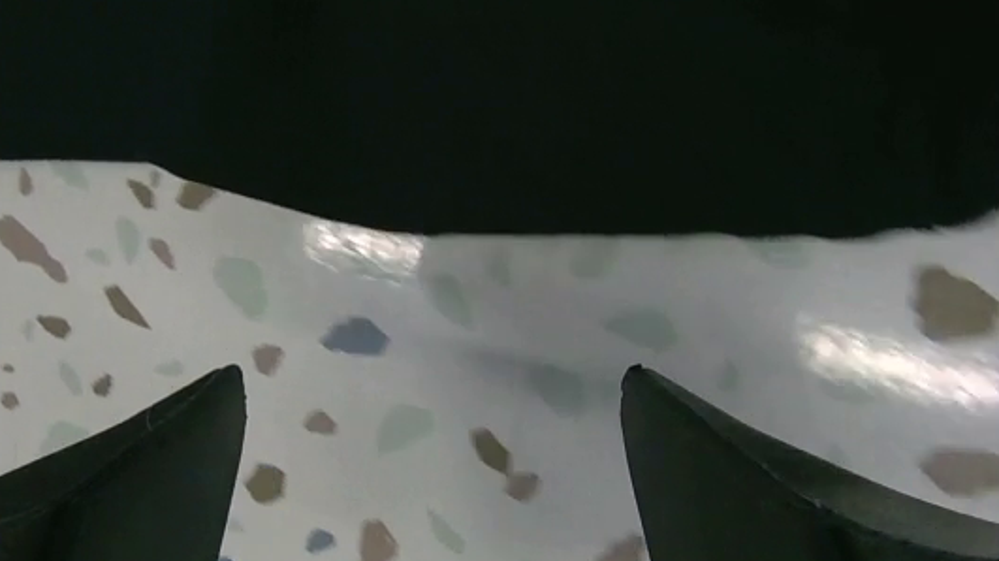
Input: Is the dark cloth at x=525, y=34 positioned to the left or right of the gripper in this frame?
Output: right
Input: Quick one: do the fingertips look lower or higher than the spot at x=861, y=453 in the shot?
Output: higher
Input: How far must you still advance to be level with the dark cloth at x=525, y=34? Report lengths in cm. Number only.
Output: 7.0
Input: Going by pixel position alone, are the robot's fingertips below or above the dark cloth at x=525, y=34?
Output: below
